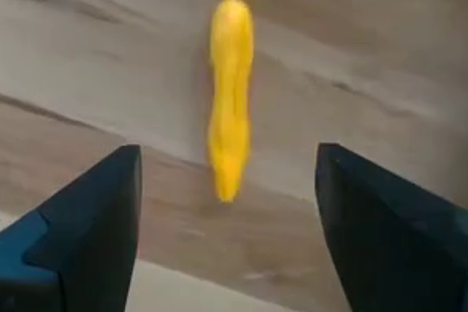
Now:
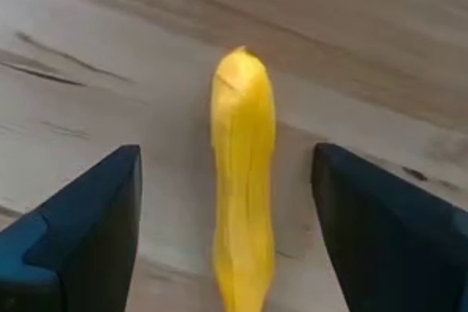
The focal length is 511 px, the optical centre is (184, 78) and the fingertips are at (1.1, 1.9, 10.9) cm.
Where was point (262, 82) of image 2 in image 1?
[246, 21]
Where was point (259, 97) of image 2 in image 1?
[243, 32]
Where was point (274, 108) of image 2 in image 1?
[253, 39]
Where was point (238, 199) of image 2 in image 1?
[228, 100]
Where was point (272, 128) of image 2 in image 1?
[251, 52]
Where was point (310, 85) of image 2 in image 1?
[273, 25]
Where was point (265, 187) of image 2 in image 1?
[245, 91]
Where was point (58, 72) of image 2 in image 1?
[104, 13]
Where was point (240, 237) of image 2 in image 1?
[228, 123]
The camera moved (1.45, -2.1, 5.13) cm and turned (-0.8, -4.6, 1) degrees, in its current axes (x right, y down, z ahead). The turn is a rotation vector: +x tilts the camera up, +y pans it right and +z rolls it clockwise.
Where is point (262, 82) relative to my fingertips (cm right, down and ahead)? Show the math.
Same point in image 1: (246, 21)
Lens distortion: small
Without the rotation = (246, 21) rotated by (0.8, 4.6, -1) degrees = (287, 12)
Shift in y = 12 − 82 = -70 px
Pixels from centre = 12 − 78 = -66 px
Depth = (focal length × move down − pixels from centre × move ahead) / shift = (511 × (-2.1) − (-66) × 5.13) / (-70) = (-1073.1 − (-338.58)) / (-70) = -734.52 / (-70) = 10.5 cm
Right of the camera = (x − centre x) × depth / focal length = (262 − 184) × 10.5 / 511 = 1.6 cm
Down from the camera = (y − centre y) × depth / focal length = (82 − 78) × 10.5 / 511 = 0.1 cm
Offset = (right, down, depth) − fingertips = (1.6, 0.1, 10.5) − (1.1, 1.9, 10.9) = (0.5, -1.8, -0.4) cm
Is that point where the fingertips would close? no
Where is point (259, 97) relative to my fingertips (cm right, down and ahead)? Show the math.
Same point in image 1: (243, 32)
Lens distortion: small
Without the rotation = (243, 32) rotated by (0.8, 4.6, -1) degrees = (284, 23)
Shift in y = 23 − 97 = -74 px
Pixels from centre = 23 − 78 = -55 px
Depth = (focal length × move down − pixels from centre × move ahead) / shift = (511 × (-2.1) − (-55) × 5.13) / (-74) = (-1073.1 − (-282.15)) / (-74) = -790.95 / (-74) = 10.7 cm
Right of the camera = (x − centre x) × depth / focal length = (259 − 184) × 10.7 / 511 = 1.6 cm
Down from the camera = (y − centre y) × depth / focal length = (97 − 78) × 10.7 / 511 = 0.4 cm
Offset = (right, down, depth) − fingertips = (1.6, 0.4, 10.7) − (1.1, 1.9, 10.9) = (0.5, -1.5, -0.2) cm
Is that point where the fingertips would close? maybe
